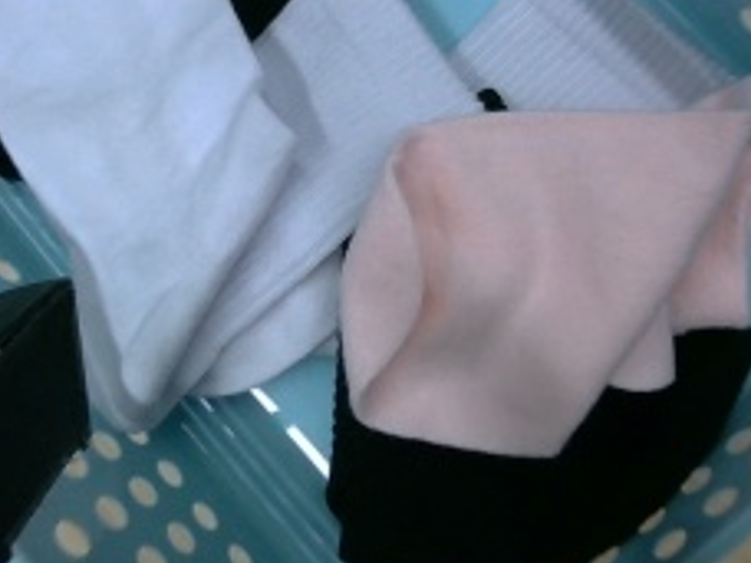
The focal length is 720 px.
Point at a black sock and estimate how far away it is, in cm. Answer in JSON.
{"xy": [495, 505], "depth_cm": 18.5}
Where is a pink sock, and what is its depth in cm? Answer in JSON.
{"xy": [545, 258], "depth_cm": 16.7}
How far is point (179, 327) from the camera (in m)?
0.185
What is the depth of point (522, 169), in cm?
16.7
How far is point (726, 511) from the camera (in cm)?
15.9
